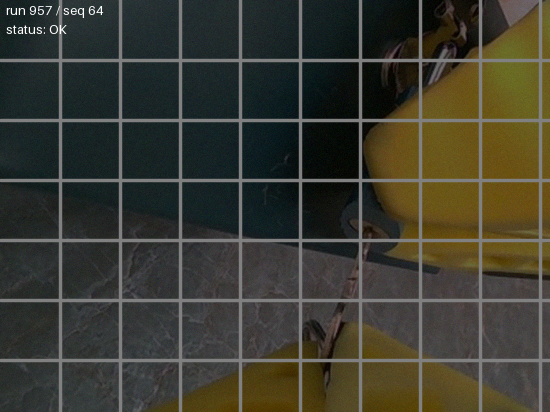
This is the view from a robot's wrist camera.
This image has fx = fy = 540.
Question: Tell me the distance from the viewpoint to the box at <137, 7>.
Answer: 58 millimeters from the camera.

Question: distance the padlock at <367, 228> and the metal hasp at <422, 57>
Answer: Looks like 38 millimeters.

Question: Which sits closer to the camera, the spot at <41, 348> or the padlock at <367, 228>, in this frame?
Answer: The nearer one is the padlock at <367, 228>.

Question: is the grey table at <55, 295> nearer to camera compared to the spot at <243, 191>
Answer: no

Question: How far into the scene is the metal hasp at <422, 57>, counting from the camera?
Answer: Its depth is about 104 millimeters.

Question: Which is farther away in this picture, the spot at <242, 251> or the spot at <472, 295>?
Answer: The spot at <472, 295> is further.

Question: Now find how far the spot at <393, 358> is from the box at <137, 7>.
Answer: That's roughly 61 millimeters.

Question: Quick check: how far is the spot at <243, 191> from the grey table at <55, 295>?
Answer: It comes to 111 millimeters.

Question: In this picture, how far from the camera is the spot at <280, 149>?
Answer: It's roughly 87 millimeters from the lens.

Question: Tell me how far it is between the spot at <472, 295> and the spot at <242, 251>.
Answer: Around 219 millimeters, point to point.

